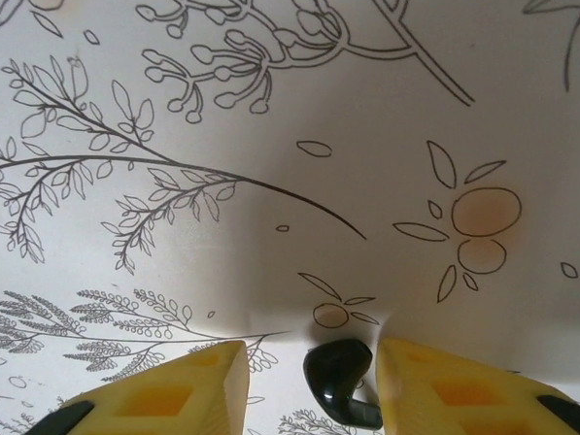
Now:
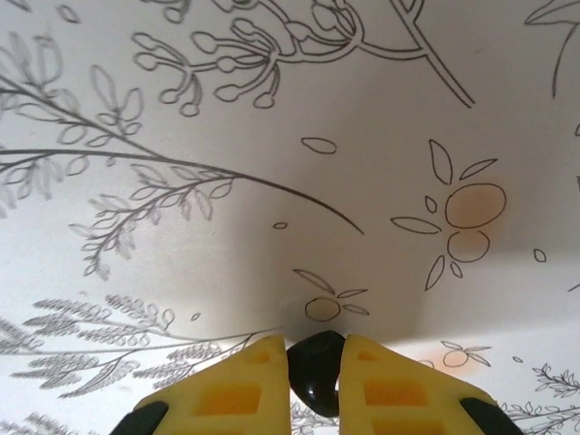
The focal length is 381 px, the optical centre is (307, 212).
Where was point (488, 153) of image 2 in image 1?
[494, 155]
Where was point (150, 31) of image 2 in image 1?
[156, 47]
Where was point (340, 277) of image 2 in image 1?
[345, 283]
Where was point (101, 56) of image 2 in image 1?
[118, 72]
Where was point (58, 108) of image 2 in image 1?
[88, 119]
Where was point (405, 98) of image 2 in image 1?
[397, 98]
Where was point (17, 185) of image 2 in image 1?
[60, 187]
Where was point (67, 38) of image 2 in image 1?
[91, 58]
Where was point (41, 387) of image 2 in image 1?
[87, 369]
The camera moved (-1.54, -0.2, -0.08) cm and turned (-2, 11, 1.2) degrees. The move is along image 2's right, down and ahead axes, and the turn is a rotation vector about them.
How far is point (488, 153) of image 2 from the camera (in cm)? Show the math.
Match in image 1: (494, 155)
Lens distortion: small
With the camera's turn undone = (494, 155) rotated by (2, -11, -1.2) degrees = (410, 143)
Disparity in x = 410 - 488 = -78 px
Pixels from centre = 410 - 307 = 103 px
Depth = (focal length × move right - pixels from centre × move ahead) / disparity = (381 × (-1.54) - 103 × (-0.08)) / (-78) = (-586.74 - (-8.24)) / (-78) = -578.5 / (-78) = 7.4 cm
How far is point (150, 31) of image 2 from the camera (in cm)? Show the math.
Match in image 1: (156, 47)
Lens distortion: small
With the camera's turn undone = (156, 47) rotated by (2, -11, -1.2) degrees = (55, 17)
Disparity in x = 55 - 150 = -95 px
Pixels from centre = 55 - 307 = -252 px
Depth = (focal length × move right - pixels from centre × move ahead) / disparity = (381 × (-1.54) - (-252) × (-0.08)) / (-95) = (-586.74 - 20.16) / (-95) = -606.9 / (-95) = 6.4 cm
